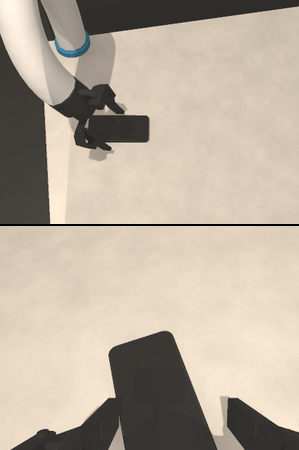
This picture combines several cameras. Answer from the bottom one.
How far is point (120,401) from the phone @ (164,427) in centimeters? -> 4.4 cm
Where along the depth axis is the phone @ (164,427), counting from the camera in centimeters? -> 12.2 cm
Estimate the true distance between point (191,302) and point (253,313). In centimeters, please. -> 6.5 cm
Okay, point (21,426) versus point (248,257): which one's closer to the camera? -> Point (21,426)
Along the viewing direction, how far away is point (246,293) in centimeters? -> 18.1 cm
